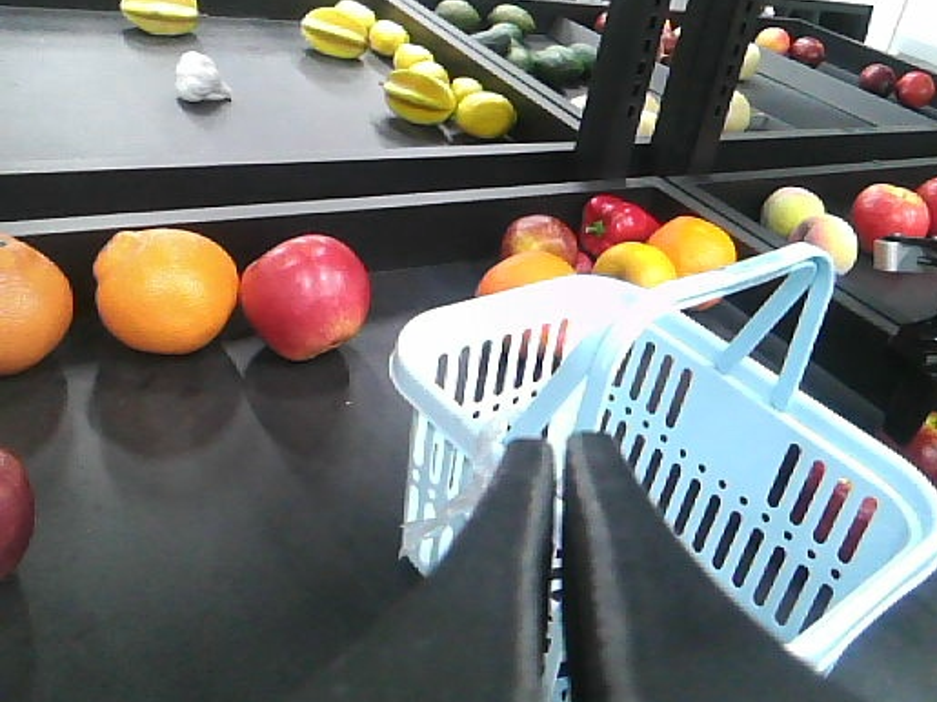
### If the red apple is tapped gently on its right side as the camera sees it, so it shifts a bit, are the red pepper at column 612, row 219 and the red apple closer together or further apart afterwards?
further apart

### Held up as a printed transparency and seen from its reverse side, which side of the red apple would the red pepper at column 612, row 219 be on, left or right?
left

